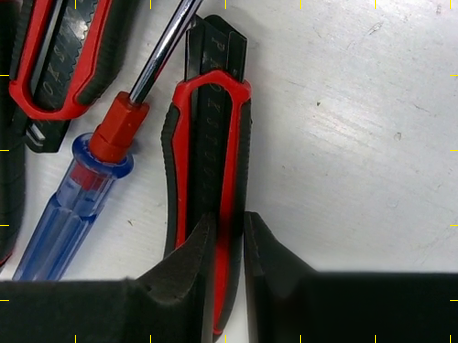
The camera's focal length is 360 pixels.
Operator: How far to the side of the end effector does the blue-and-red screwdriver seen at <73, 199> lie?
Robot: 61 mm to the left
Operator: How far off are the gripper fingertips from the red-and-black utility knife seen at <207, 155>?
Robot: 32 mm
